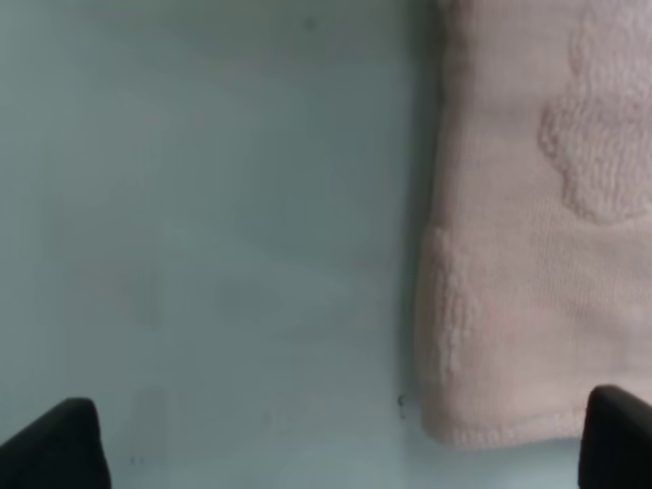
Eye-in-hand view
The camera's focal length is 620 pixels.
Prompt: Report the depth value at the spot at x=6, y=349. No need to be exact.
Response: 17 cm

Prompt: Farther one, the spot at x=6, y=386 or the spot at x=175, y=48?
Response: the spot at x=6, y=386

Prompt: How far is the pink towel seen at x=540, y=286 from me, looking through this camera? No need to be exact.
Response: 15 cm

Prompt: Find the depth of the spot at x=155, y=60. No need to be exact.
Response: 14 cm

Prompt: How far back from the lens is the spot at x=574, y=230? No need to be exact.
Response: 15 cm

Prompt: depth from camera for the spot at x=7, y=76
No need to be exact.
Response: 14 cm

Prompt: Judging from the image, how far is the pink towel seen at x=540, y=286 from the spot at x=175, y=48? No need to be exact.
Response: 10 cm

